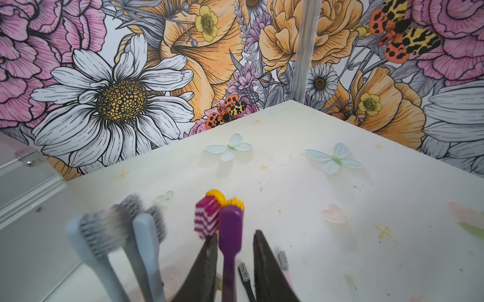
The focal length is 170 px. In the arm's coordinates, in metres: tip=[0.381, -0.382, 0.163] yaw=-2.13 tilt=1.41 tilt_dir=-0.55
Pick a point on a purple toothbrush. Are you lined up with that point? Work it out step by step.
Purple toothbrush: pixel (230, 235)
Going straight down, the gripper lands at: (237, 242)
Offset right in the image ≈ -0.003 m
Offset up in the image ≈ -0.002 m
Image right, in the arm's axes = (cos(yaw), sin(yaw)) = (cos(-2.13), sin(-2.13)) = (-0.531, -0.848)
Image up, in the arm's axes = (-sin(yaw), cos(yaw)) = (0.848, -0.531)
Move = offset right × image right + offset up × image up = -0.003 × (-0.531, -0.848) + (-0.002) × (0.848, -0.531) = (0.000, 0.004) m
Goal = tip + move = (0.381, -0.382) + (0.000, 0.004) = (0.381, -0.378) m
Length of the move = √(0.000² + 0.004²) = 0.004 m
Lined up (within 0.02 m)? 0.004 < 0.02, so yes
